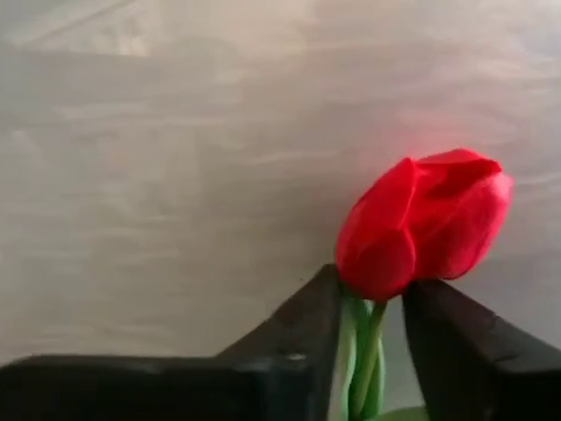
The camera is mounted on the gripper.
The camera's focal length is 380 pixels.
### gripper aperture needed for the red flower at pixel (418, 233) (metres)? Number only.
0.028

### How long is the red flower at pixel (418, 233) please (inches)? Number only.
1.6

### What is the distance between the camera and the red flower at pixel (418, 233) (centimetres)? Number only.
7.9

